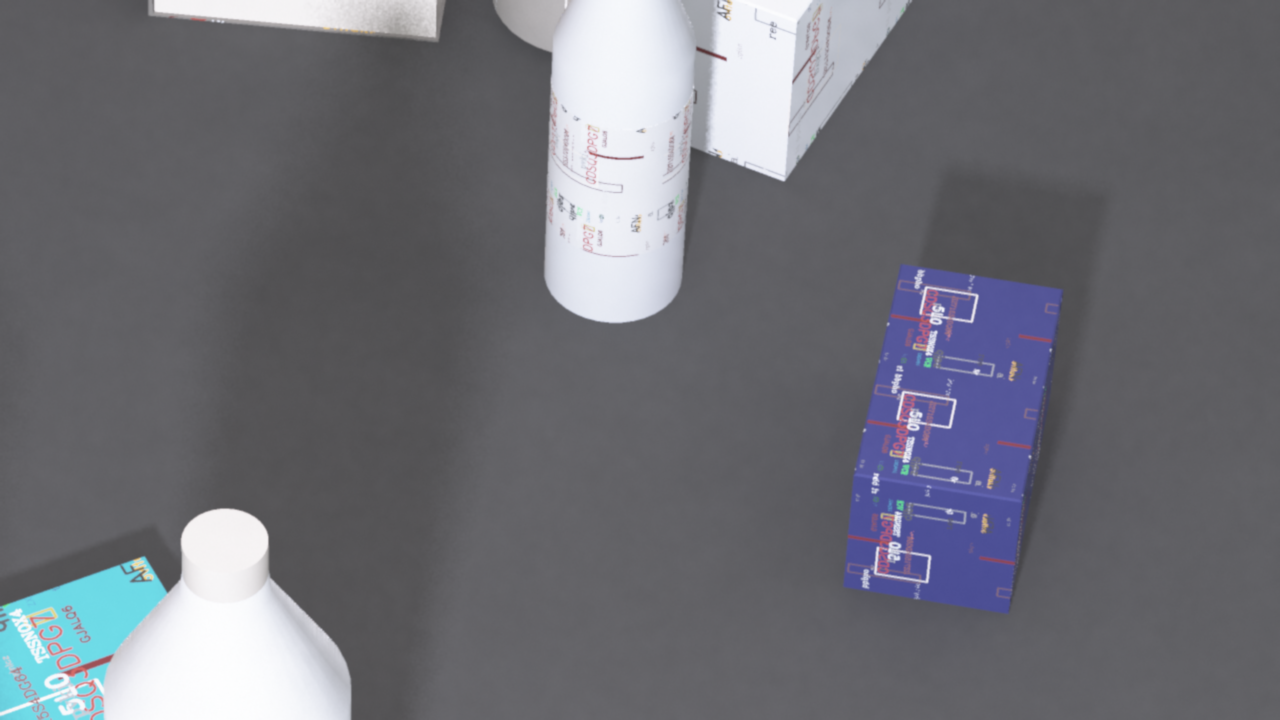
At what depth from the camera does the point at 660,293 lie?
2594 mm

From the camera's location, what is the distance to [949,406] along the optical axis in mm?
2472

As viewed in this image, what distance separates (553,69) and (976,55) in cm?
27.6

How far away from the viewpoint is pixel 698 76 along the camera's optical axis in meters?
2.642

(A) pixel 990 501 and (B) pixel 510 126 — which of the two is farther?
(B) pixel 510 126

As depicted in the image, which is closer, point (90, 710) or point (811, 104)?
point (90, 710)

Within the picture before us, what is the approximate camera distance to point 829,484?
8.314ft

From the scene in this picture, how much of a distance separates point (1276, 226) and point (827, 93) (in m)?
0.207

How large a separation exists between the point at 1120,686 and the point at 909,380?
0.153m

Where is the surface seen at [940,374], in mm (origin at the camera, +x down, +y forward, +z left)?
(6, 2485, -124)

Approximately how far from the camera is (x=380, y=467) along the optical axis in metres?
2.531

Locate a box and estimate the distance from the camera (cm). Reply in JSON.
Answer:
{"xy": [952, 439], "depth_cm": 245.9}

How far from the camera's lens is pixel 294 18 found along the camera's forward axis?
2.716m

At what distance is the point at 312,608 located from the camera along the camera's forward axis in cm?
247.4

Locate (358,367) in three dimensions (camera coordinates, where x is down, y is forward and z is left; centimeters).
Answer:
(0.3, 257.1, 12.0)

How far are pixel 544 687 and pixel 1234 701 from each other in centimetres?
28.2

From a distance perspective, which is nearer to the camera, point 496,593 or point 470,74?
point 496,593

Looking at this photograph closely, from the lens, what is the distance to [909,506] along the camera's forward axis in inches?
96.50
